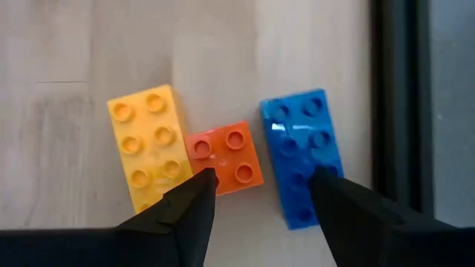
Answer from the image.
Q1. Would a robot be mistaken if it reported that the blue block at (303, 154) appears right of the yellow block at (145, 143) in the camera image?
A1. no

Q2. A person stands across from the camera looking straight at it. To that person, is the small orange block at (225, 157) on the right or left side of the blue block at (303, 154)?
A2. right

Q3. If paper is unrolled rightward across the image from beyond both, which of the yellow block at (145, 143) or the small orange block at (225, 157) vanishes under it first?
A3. the yellow block

